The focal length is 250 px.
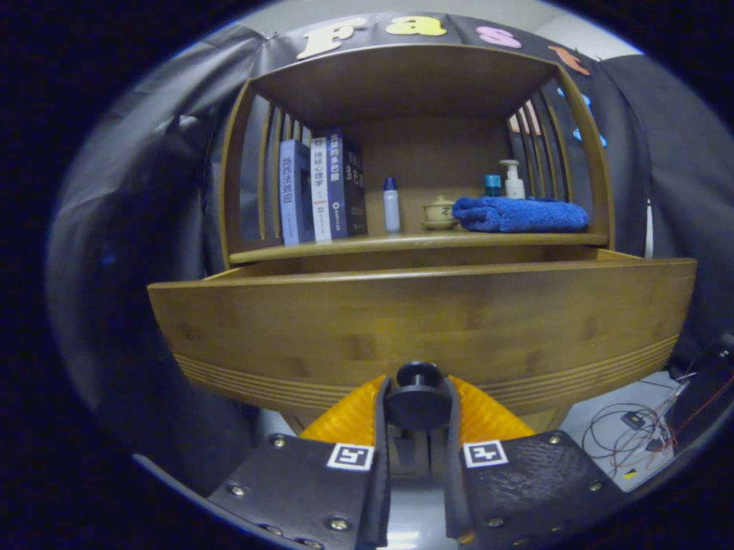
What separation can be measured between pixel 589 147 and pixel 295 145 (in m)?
0.53

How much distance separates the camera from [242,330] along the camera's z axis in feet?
0.55

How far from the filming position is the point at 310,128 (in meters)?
0.57

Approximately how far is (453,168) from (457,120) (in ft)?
0.59

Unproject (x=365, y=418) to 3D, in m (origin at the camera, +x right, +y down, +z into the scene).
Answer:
(-0.004, 0.072, 0.093)

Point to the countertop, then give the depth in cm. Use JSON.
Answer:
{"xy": [412, 243], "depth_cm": 28.1}

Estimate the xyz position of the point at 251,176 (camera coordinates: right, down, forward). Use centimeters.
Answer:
(-37.3, -34.5, 65.8)

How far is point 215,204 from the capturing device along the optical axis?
63.9 centimetres

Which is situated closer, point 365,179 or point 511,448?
point 511,448

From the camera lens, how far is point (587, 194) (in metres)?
0.52

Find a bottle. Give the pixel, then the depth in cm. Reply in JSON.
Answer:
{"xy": [390, 205], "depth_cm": 53.3}

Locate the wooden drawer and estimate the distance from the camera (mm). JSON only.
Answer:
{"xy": [420, 328], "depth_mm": 138}

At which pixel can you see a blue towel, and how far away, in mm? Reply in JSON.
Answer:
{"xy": [521, 214], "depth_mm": 274}

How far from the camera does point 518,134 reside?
19.05 inches

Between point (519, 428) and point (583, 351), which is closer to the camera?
point (519, 428)

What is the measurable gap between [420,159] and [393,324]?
59.3 cm

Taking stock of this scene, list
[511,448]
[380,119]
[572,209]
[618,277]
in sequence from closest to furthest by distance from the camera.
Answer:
[511,448] < [618,277] < [572,209] < [380,119]

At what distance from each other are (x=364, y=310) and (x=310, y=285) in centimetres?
3.6

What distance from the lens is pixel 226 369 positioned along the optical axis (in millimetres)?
181

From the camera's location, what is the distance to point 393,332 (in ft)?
0.46

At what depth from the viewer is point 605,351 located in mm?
114
